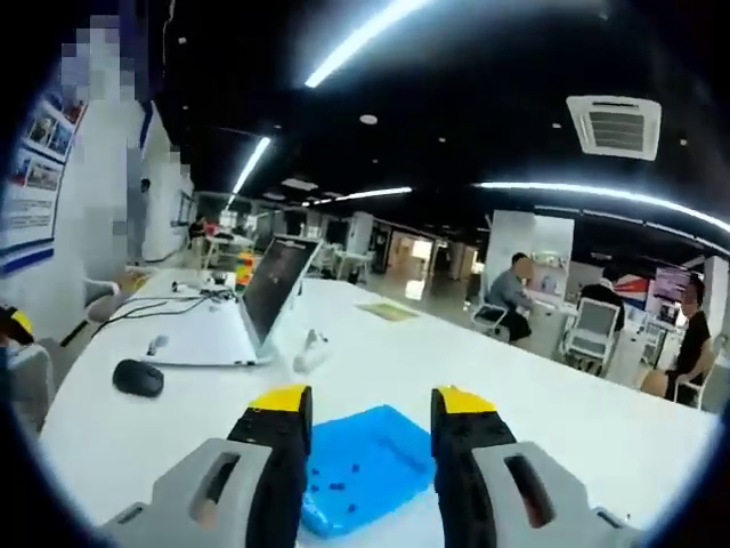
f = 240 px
Q1. Need to know if the point at (407, 371) is further from the camera than the point at (527, 412). (yes/no)
A1. Yes.

Q2. Can you tell how far the point at (229, 246) is from the camera? Use millimetres.
A2. About 4618 millimetres.

Q3. From where the camera sits, does the point at (491, 409) lie nearer than the point at (386, 251)? (yes/no)
A3. Yes.

